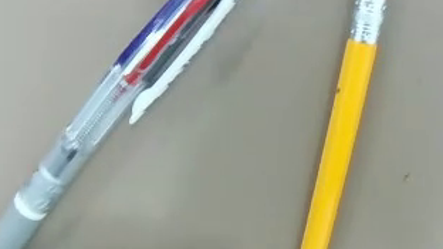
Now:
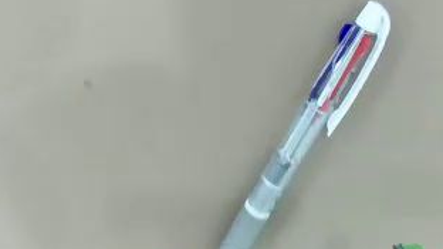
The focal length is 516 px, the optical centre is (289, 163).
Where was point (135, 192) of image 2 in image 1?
out of view
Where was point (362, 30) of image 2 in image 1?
out of view
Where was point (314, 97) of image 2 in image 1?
[121, 65]
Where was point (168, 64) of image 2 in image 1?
out of view
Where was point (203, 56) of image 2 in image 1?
out of view
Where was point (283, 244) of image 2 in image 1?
out of view
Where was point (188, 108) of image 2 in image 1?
out of view
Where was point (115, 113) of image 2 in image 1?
out of view
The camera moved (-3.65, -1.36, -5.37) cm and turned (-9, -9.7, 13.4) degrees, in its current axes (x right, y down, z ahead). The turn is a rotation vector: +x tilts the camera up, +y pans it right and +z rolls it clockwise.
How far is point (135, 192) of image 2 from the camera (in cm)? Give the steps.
In image 1: out of view, so can't triangulate
Estimated depth ~ 20.5 cm
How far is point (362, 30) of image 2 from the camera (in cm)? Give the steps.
In image 1: out of view, so can't triangulate
Estimated depth ~ 16.3 cm
